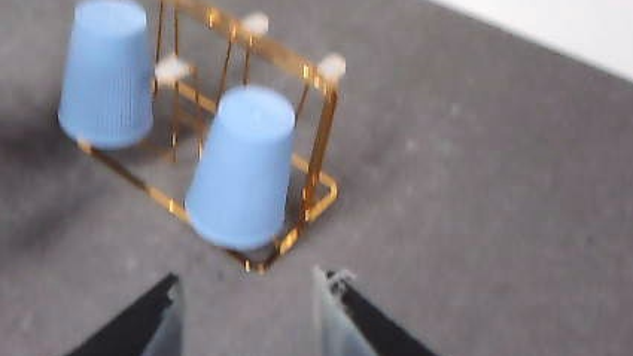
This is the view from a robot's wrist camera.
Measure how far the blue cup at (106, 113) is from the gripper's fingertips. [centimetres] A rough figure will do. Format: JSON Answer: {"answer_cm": 44}
